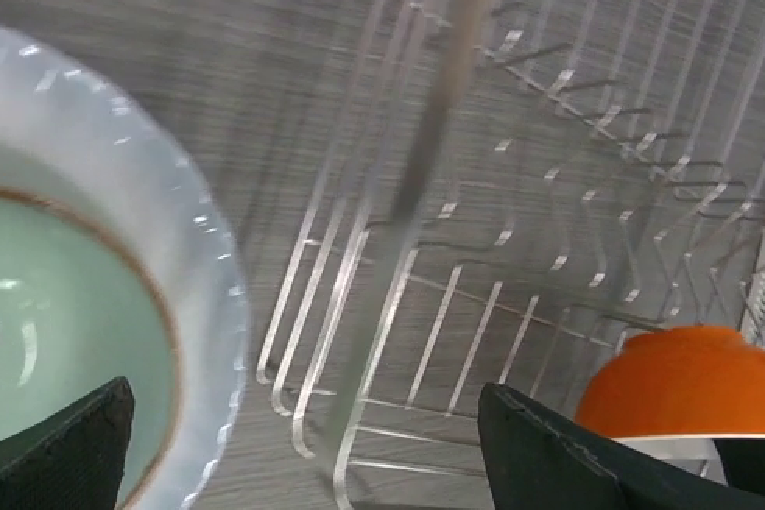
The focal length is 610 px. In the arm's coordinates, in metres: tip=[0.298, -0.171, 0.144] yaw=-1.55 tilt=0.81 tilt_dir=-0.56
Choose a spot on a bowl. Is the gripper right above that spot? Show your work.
Bowl: pixel (14, 212)
Where the gripper would land: (189, 317)
Error right in the image ~ -0.057 m
Error up in the image ~ 0.041 m
Image right, in the arm's axes = (cos(yaw), sin(yaw)) = (cos(-1.55), sin(-1.55)) = (0.021, -1.000)
Image up, in the arm's axes = (-sin(yaw), cos(yaw)) = (1.000, 0.021)
Move = error right * image right + error up * image up = -0.057 * (0.021, -1.000) + 0.041 * (1.000, 0.021) = (0.040, 0.058) m
Goal = tip + move = (0.298, -0.171) + (0.040, 0.058) = (0.338, -0.113) m
Length of the move = sqrt(0.040**2 + 0.058**2) = 0.070 m
Lined up (within 0.02 m)? 0.070 >= 0.02, so no
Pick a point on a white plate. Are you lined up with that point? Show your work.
White plate: pixel (28, 119)
Where the gripper would land: (189, 317)
Error right in the image ~ -0.049 m
Error up in the image ~ 0.068 m
Image right, in the arm's axes = (cos(yaw), sin(yaw)) = (cos(-1.55), sin(-1.55)) = (0.021, -1.000)
Image up, in the arm's axes = (-sin(yaw), cos(yaw)) = (1.000, 0.021)
Move = error right * image right + error up * image up = -0.049 * (0.021, -1.000) + 0.068 * (1.000, 0.021) = (0.067, 0.050) m
Goal = tip + move = (0.298, -0.171) + (0.067, 0.050) = (0.365, -0.121) m
Length of the move = sqrt(0.067**2 + 0.050**2) = 0.084 m
Lined up (within 0.02 m)? 0.084 >= 0.02, so no
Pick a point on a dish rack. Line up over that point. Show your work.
Dish rack: pixel (578, 219)
Where the gripper would land: (189, 317)
Error right in the image ~ 0.259 m
Error up in the image ~ 0.027 m
Image right, in the arm's axes = (cos(yaw), sin(yaw)) = (cos(-1.55), sin(-1.55)) = (0.021, -1.000)
Image up, in the arm's axes = (-sin(yaw), cos(yaw)) = (1.000, 0.021)
Move = error right * image right + error up * image up = 0.259 * (0.021, -1.000) + 0.027 * (1.000, 0.021) = (0.032, -0.258) m
Goal = tip + move = (0.298, -0.171) + (0.032, -0.258) = (0.330, -0.429) m
Length of the move = sqrt(0.032**2 + (-0.258)**2) = 0.260 m
Lined up before moving (within 0.02 m)? 0.260 >= 0.02, so no
